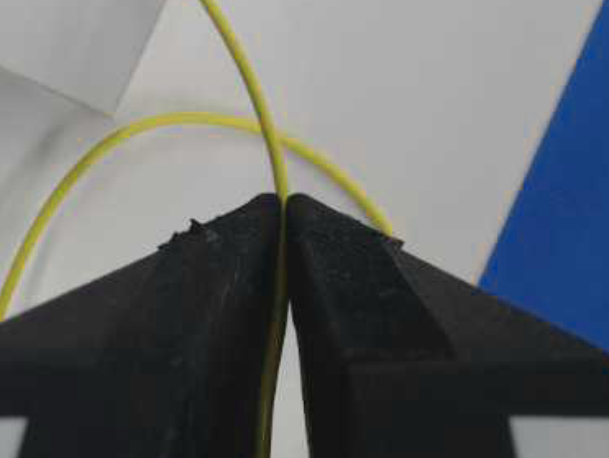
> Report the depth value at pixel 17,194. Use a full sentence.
From the lens, pixel 17,194 is about 8.4 in away.
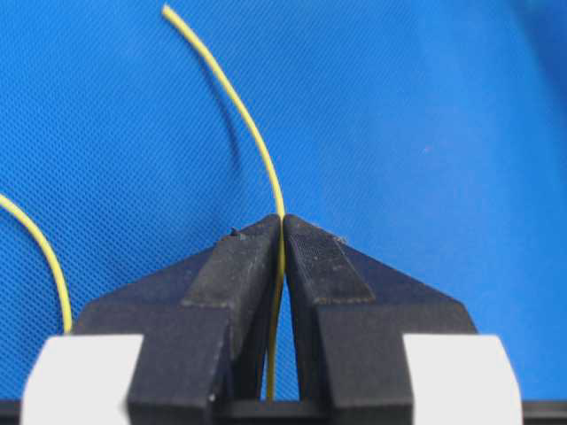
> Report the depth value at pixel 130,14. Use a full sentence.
From the lens, pixel 130,14 is about 6.7 in away.
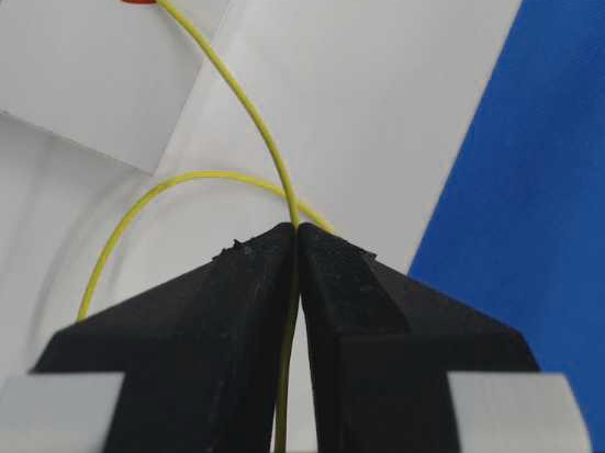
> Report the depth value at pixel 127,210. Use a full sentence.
From the lens, pixel 127,210 is about 8.5 in away.
